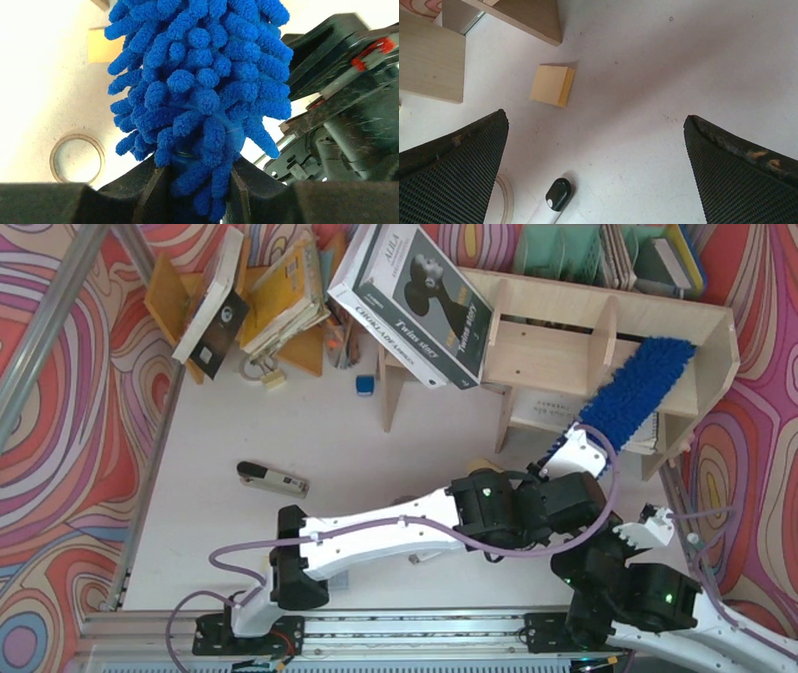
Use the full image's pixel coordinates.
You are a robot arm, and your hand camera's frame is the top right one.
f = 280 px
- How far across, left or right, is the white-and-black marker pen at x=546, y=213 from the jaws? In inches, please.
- left 2.2 in
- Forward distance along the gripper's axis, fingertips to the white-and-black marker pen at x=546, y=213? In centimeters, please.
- 1.0 cm
